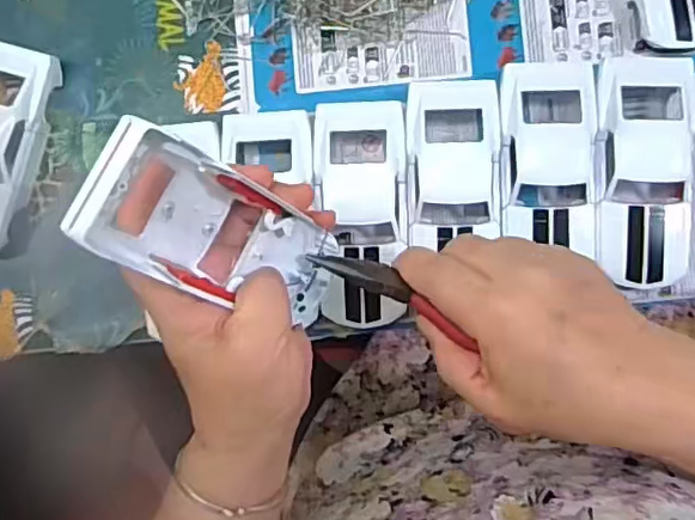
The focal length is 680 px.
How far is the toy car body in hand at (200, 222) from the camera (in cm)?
29.8
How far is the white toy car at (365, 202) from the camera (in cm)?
40.3
